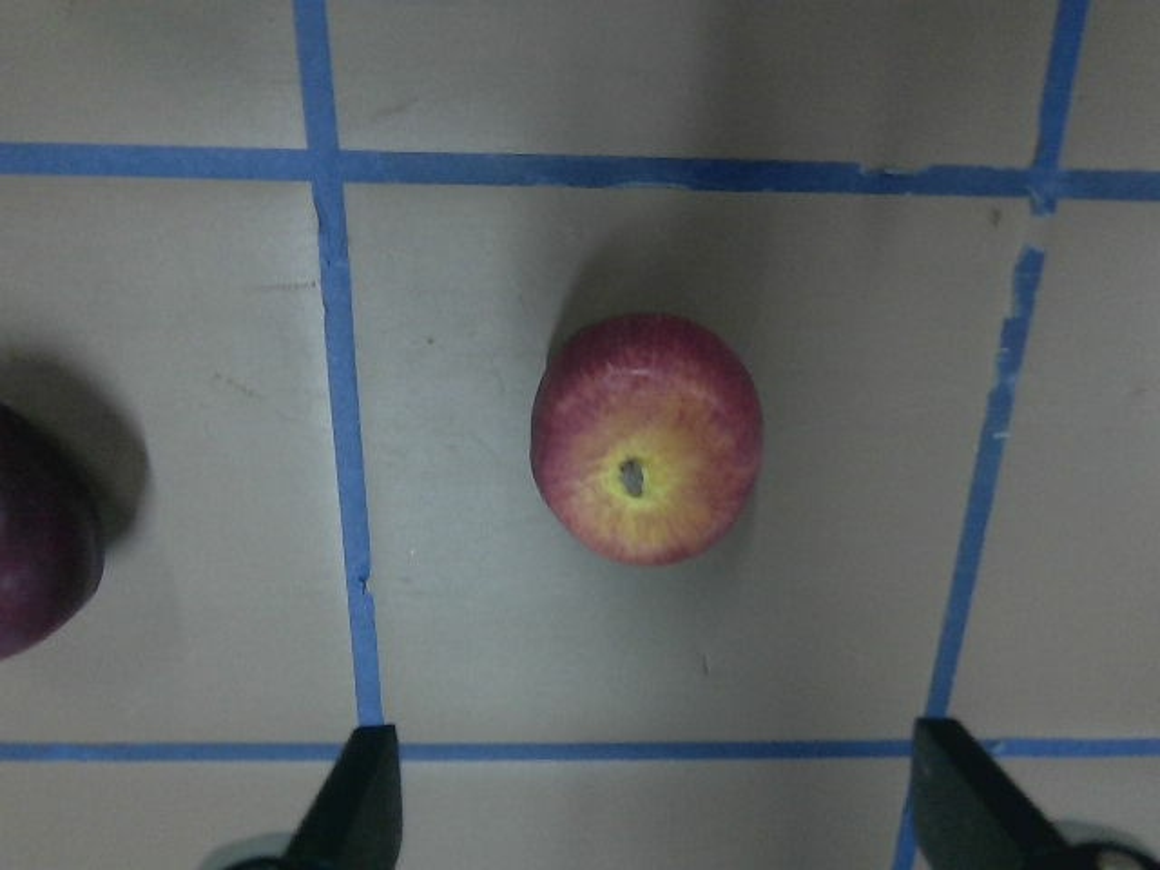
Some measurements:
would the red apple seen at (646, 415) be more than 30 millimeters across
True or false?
True.
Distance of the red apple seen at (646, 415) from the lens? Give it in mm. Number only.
243
